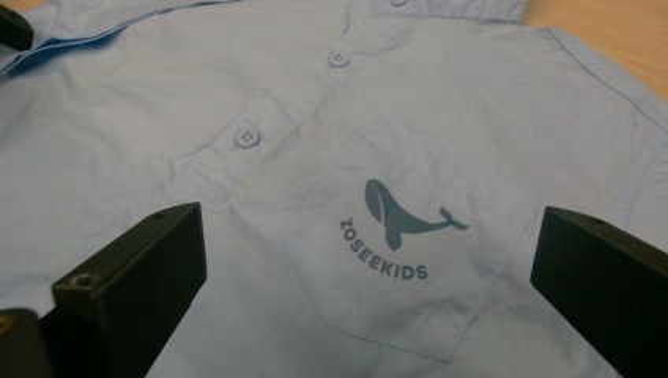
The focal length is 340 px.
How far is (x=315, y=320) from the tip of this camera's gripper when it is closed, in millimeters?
52

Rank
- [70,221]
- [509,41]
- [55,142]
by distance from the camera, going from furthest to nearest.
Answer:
1. [509,41]
2. [55,142]
3. [70,221]

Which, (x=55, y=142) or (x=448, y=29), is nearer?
(x=55, y=142)

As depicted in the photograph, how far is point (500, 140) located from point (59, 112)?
24.2 centimetres

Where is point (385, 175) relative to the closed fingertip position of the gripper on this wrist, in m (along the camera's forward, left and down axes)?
(0.054, -0.016, -0.013)

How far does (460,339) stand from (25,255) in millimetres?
186

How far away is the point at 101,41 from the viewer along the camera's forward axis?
222 mm

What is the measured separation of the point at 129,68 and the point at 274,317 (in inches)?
6.98

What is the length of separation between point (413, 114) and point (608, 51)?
0.137 metres

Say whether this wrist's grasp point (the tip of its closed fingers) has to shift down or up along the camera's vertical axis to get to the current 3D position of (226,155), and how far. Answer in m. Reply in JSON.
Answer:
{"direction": "up", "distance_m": 0.024}

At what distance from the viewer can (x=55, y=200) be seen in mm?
163

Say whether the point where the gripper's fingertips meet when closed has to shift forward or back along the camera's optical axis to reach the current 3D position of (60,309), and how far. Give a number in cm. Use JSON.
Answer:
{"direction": "back", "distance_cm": 5.8}

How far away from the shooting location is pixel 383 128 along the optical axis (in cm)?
18.1

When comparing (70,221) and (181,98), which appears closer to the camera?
(70,221)

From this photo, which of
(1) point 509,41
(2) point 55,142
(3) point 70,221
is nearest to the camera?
(3) point 70,221

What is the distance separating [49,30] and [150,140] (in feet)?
0.436

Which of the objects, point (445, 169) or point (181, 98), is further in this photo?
point (181, 98)

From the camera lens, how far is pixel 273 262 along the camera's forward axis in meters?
0.145

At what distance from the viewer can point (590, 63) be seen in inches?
8.05

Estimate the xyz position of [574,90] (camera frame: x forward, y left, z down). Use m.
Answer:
(0.193, -0.137, -0.056)

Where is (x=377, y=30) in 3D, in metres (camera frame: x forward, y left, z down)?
(0.223, -0.028, -0.103)

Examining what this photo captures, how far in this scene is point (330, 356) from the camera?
127mm

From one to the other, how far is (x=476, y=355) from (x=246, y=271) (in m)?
0.095

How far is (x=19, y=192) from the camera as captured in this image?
0.542 ft

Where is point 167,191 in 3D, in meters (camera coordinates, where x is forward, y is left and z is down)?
(0.164, 0.080, 0.001)

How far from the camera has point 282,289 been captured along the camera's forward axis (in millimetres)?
140

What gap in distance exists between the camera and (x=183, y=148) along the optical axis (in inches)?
6.95
